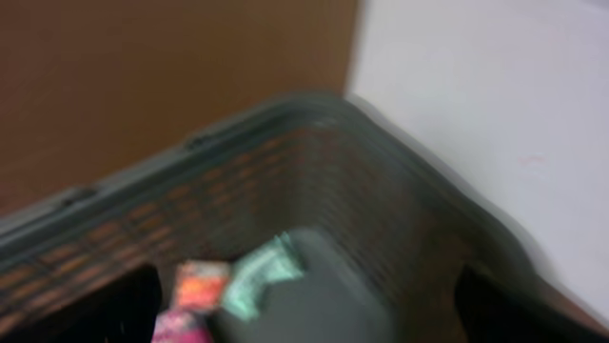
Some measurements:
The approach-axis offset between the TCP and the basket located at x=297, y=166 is 27 cm.
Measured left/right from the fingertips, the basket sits 1 cm left.
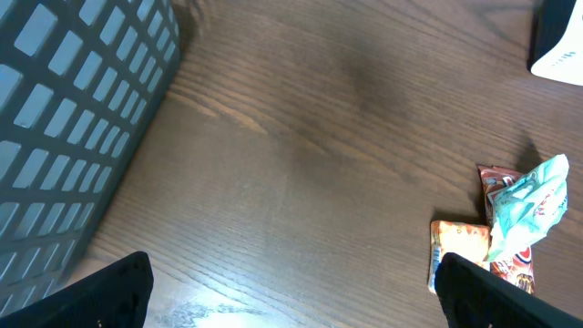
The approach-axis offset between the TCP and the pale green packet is 17 cm.
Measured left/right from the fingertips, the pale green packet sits 24 cm right.
